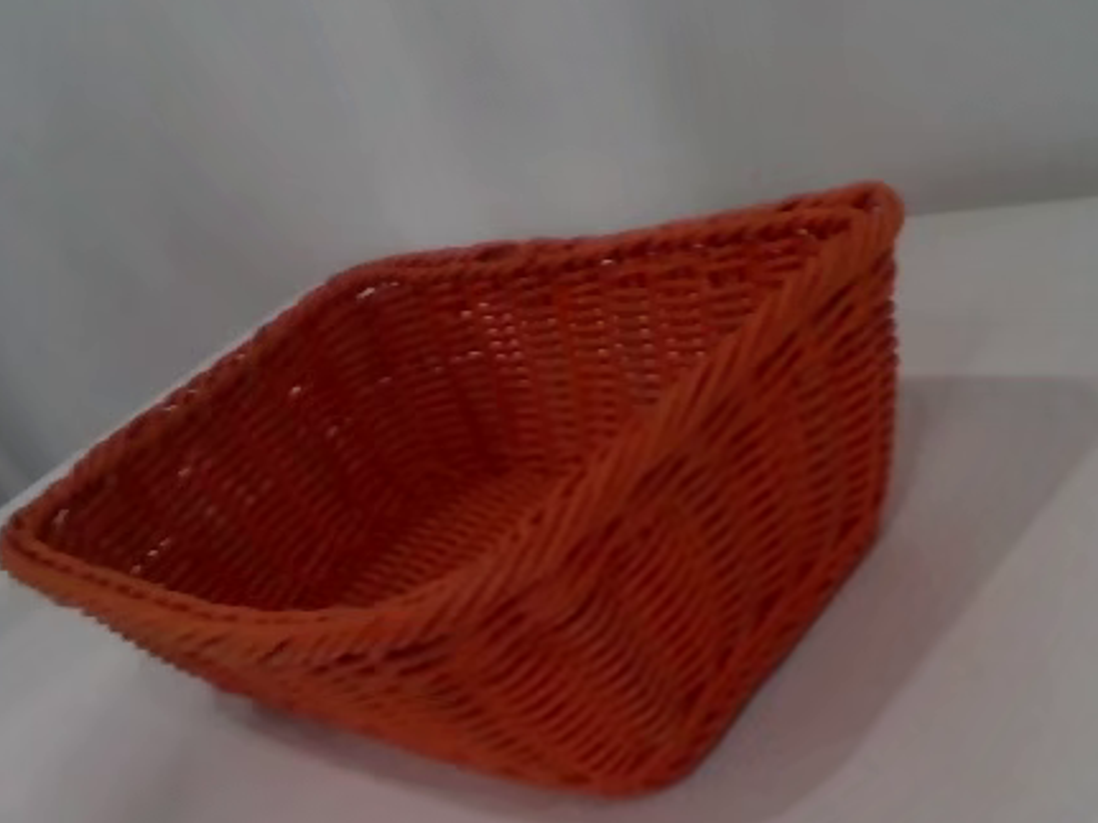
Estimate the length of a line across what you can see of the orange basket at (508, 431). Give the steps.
Physical span ~ 25.3 cm
Edges: (54, 597), (887, 466)
Span in pixels = sqrt((887 - 54)**2 + (597 - 466)**2) = 843 px
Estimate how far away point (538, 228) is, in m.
0.87
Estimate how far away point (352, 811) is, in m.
0.46
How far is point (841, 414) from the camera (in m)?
0.42
